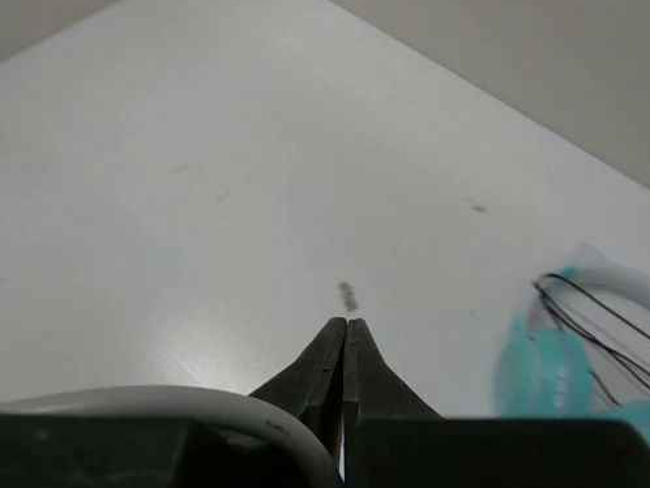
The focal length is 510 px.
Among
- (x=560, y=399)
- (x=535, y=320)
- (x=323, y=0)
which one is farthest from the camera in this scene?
(x=323, y=0)

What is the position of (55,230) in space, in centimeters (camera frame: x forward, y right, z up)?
(53.4, -26.9, 1.3)

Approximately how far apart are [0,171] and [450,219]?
48.3cm

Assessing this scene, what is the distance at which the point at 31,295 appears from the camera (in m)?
0.496

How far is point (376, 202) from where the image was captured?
0.529m

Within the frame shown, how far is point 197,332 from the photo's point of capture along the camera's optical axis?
0.465m

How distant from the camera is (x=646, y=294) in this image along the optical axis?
433 mm

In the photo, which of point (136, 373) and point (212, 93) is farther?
point (212, 93)

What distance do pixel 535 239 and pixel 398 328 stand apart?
16.8 centimetres

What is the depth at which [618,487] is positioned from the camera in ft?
0.095

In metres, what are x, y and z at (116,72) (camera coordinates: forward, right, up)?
(0.655, -0.254, 0.210)

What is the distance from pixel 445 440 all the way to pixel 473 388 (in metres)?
0.420

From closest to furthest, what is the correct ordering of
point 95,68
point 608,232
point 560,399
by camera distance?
point 560,399 < point 608,232 < point 95,68

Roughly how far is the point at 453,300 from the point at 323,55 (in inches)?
14.38

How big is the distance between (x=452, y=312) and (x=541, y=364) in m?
0.114

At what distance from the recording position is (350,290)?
0.477 m

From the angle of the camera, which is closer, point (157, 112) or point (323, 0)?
point (157, 112)

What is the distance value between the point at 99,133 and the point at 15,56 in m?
0.192

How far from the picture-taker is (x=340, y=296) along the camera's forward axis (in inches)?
18.67

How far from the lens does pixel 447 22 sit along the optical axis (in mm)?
583

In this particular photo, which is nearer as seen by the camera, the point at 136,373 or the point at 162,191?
the point at 136,373

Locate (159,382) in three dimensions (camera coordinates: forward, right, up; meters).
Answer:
(0.442, -0.140, -0.118)

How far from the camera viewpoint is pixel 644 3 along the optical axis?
411 mm
